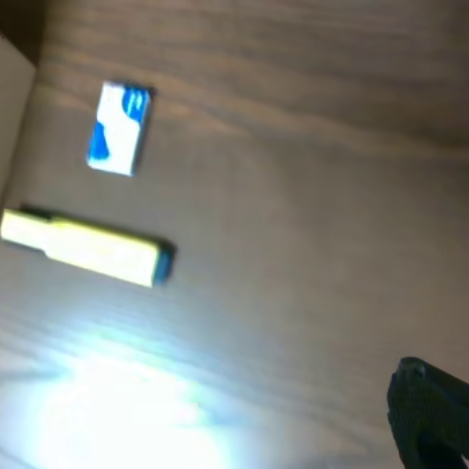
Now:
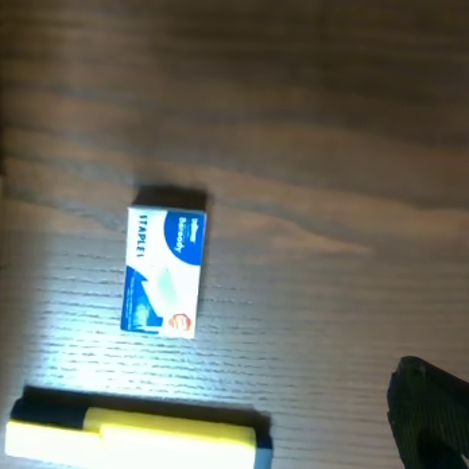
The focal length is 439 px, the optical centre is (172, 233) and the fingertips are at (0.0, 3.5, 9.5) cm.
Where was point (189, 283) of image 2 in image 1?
[131, 134]
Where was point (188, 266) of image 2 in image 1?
[133, 122]
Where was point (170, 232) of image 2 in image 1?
[125, 99]
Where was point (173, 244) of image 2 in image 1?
[126, 108]
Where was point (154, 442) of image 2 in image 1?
[93, 240]
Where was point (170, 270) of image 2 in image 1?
[121, 125]
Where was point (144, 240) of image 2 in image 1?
[109, 104]
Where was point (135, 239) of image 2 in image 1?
[103, 104]
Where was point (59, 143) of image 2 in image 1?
[74, 53]
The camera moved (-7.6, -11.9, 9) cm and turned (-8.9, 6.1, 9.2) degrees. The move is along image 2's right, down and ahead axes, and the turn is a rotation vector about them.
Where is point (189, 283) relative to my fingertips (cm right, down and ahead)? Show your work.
In image 1: (131, 134)
Lens distortion: small
With the camera's turn undone = (131, 134) rotated by (8.9, -6.1, -9.2) degrees = (58, 69)
Disparity in y = 69 − 283 = -214 px
Pixels from centre = 69 − 233 = -164 px
Depth = (focal length × move down − pixels from centre × move ahead) ÷ disparity = (439 × (-11.9) − (-164) × 9) ÷ (-214) = (-5224.1 − (-1476)) ÷ (-214) = -3748.1 ÷ (-214) = 17.5 cm
Right of the camera = (x − centre x) × depth ÷ focal length = (189 − 172) × 17.5 ÷ 439 = 0.7 cm
Down from the camera = (y − centre y) × depth ÷ focal length = (283 − 233) × 17.5 ÷ 439 = 2.0 cm
From the fingertips = (right, down, depth) − fingertips = (0.7, 2.0, 17.5) − (0.0, 3.5, 9.5) = (0.7, -1.5, 8.0) cm
Is that point where the fingertips would close? no
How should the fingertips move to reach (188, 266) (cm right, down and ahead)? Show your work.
In image 1: (133, 122)
Lens distortion: small
With the camera's turn undone = (133, 122) rotated by (8.9, -6.1, -9.2) degrees = (58, 56)
Disparity in y = 56 − 266 = -210 px
Pixels from centre = 56 − 233 = -177 px
Depth = (focal length × move down − pixels from centre × move ahead) ÷ disparity = (439 × (-11.9) − (-177) × 9) ÷ (-210) = (-5224.1 − (-1593)) ÷ (-210) = -3631.1 ÷ (-210) = 17.3 cm
Right of the camera = (x − centre x) × depth ÷ focal length = (188 − 172) × 17.3 ÷ 439 = 0.6 cm
Down from the camera = (y − centre y) × depth ÷ focal length = (266 − 233) × 17.3 ÷ 439 = 1.3 cm
From the fingertips = (right, down, depth) − fingertips = (0.6, 1.3, 17.3) − (0.0, 3.5, 9.5) = (0.6, -2.2, 7.8) cm
Is that point where the fingertips would close? no
